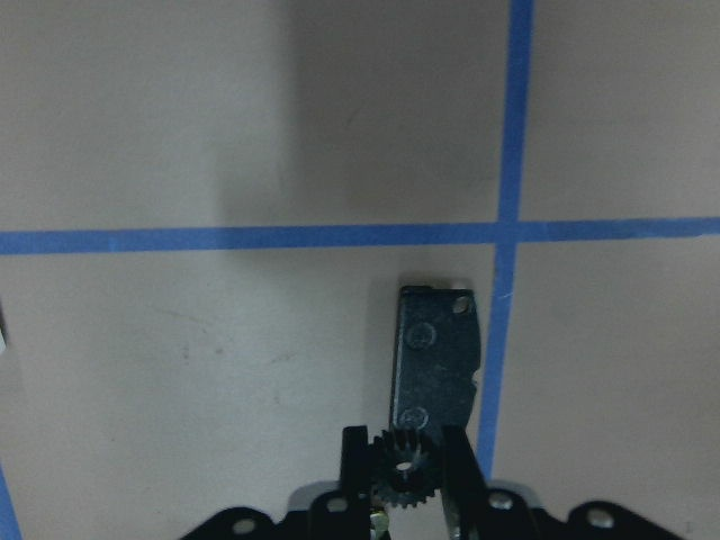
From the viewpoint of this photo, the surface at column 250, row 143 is 20.1cm away.
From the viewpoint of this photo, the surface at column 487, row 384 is 25.6cm away.
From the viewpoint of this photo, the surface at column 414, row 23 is 19.4cm away.
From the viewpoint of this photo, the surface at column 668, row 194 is 23.4cm away.
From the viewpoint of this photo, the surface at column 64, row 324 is 21.4cm away.
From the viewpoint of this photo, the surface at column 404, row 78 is 20.0cm away.
